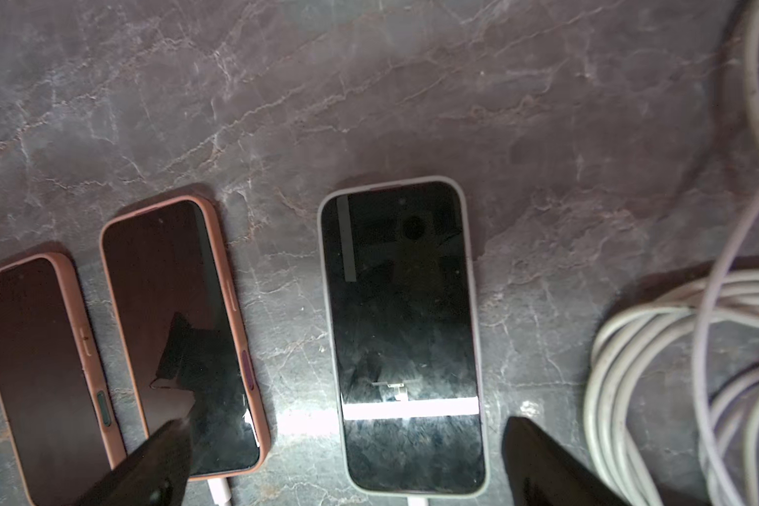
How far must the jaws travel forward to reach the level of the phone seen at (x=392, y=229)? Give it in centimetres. 9.6 centimetres
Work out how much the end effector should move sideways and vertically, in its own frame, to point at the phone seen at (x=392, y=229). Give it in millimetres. 25 millimetres right / 20 millimetres up
